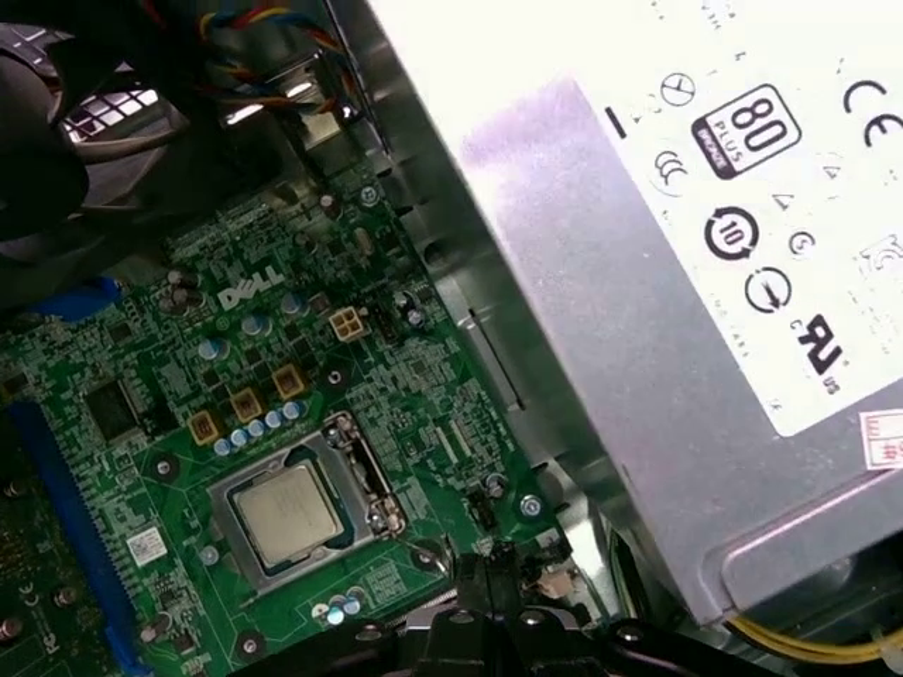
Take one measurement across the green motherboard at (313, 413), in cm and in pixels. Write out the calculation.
Physical span: about 15.8 cm
Opposite edges: (94, 523), (460, 341)
Span in pixels = sqrt((460 - 94)^2 + (523 - 341)^2) = 409 px
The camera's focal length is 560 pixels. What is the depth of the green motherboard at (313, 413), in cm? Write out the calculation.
Distance from the camera = focal length * physical span / span in pixels = 560 * 15.8 / 409 = 21.6 cm
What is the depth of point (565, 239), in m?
0.070
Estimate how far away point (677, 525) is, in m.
0.068
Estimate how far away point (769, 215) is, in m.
0.069
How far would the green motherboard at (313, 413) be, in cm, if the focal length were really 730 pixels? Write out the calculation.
Distance from the camera = focal length * physical span / span in pixels = 730 * 15.8 / 409 = 28.2 cm
